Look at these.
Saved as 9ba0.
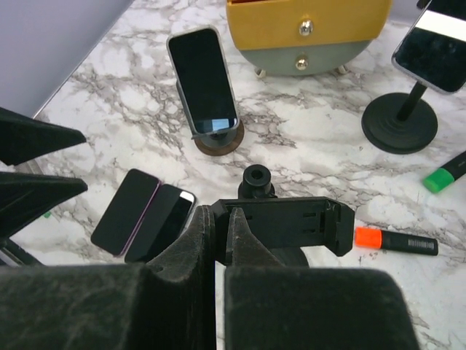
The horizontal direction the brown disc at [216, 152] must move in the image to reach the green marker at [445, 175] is right.
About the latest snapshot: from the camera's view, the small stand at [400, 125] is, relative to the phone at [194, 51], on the right.
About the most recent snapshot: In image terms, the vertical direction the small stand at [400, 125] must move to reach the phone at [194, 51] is up.
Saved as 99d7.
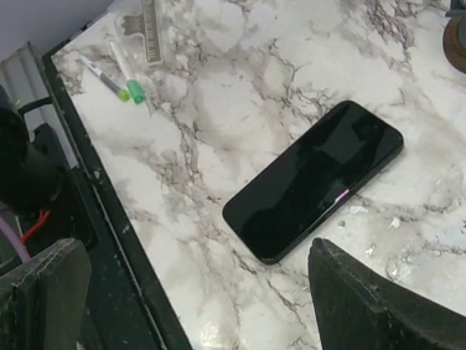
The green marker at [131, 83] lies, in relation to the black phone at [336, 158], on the left side of it in the image.
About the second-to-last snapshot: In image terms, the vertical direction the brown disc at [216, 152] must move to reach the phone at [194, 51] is up.
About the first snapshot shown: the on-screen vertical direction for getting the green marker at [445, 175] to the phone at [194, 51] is up
